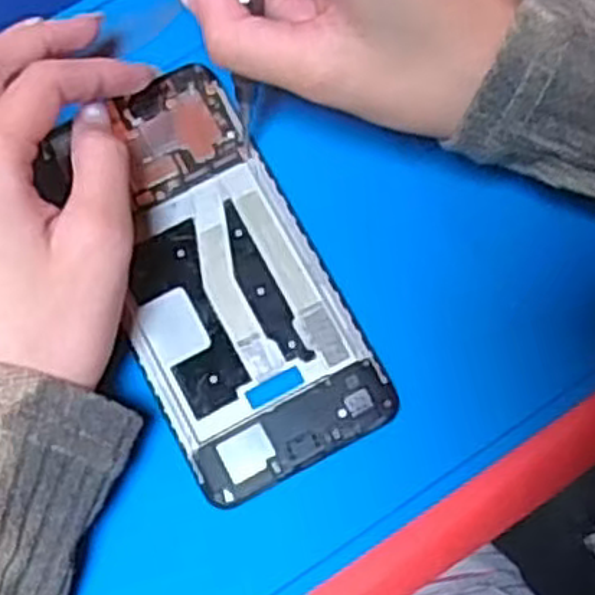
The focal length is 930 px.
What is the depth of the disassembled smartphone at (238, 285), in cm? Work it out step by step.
Edge pixels: (120, 101), (317, 464)
Physical size across the line of sight ≈ 14.4 cm
Size in pixels = √((317 − 120)² + (464 − 101)²) = 413 px
Depth = focal length × physical size / size in pixels = 930 × 14.4 / 413 = 32.4 cm
